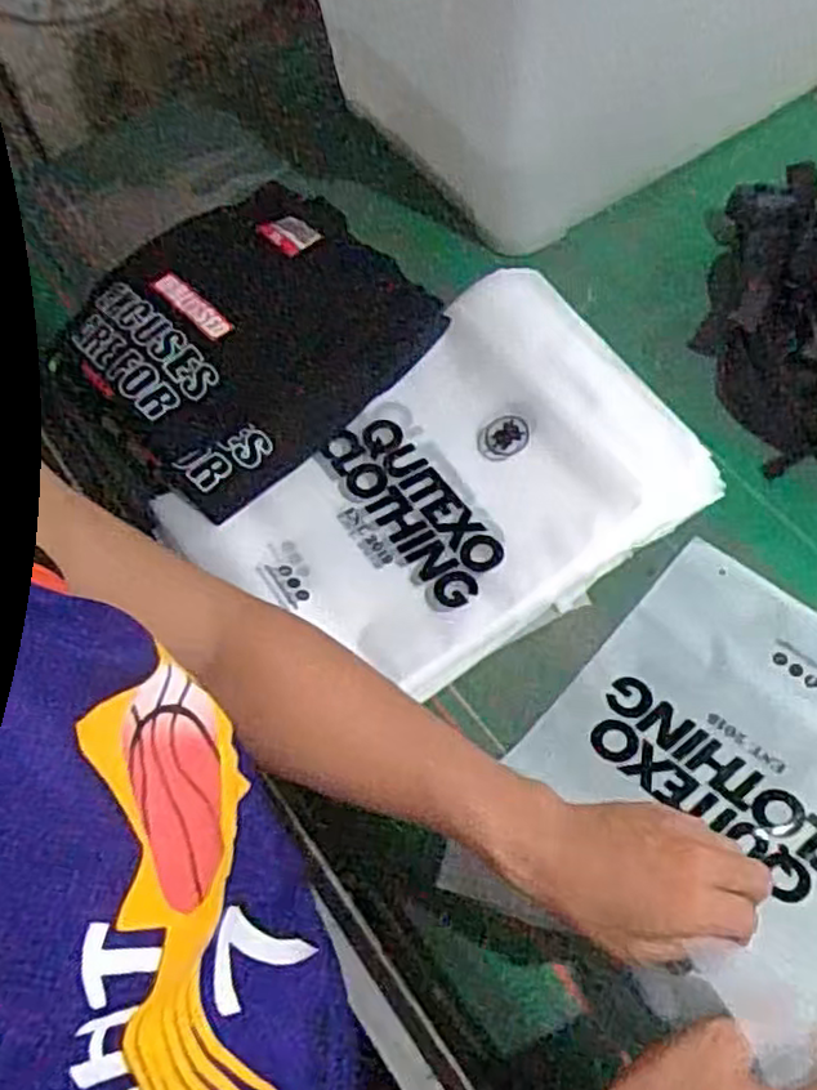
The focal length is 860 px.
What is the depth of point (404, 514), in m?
0.655
